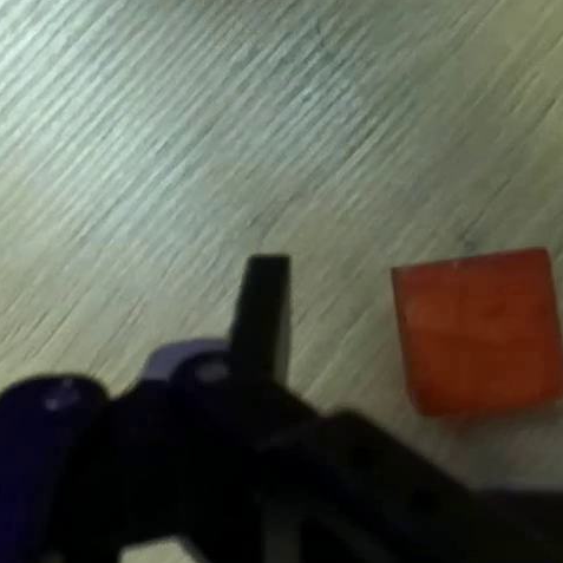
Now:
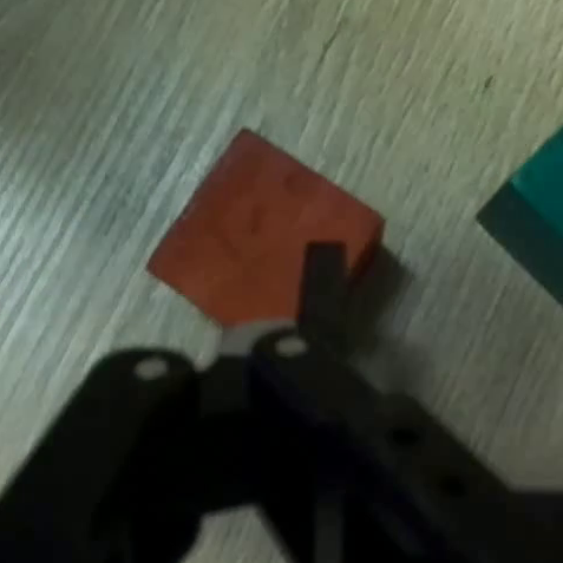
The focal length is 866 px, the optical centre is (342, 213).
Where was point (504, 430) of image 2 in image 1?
out of view
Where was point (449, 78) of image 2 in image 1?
out of view
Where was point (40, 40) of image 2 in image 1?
[425, 84]
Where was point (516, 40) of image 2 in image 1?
out of view
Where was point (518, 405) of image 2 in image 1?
out of view
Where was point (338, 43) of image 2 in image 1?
out of view
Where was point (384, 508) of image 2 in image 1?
on the gripper
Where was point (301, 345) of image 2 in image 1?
on the gripper
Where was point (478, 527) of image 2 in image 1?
on the gripper
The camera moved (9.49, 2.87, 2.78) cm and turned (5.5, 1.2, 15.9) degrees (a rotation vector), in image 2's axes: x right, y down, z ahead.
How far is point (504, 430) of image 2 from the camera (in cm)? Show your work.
Match in image 1: out of view, so can't triangulate
Depth ≈ 21.9 cm
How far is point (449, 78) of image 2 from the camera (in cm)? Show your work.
Match in image 1: out of view, so can't triangulate
Depth ≈ 23.7 cm
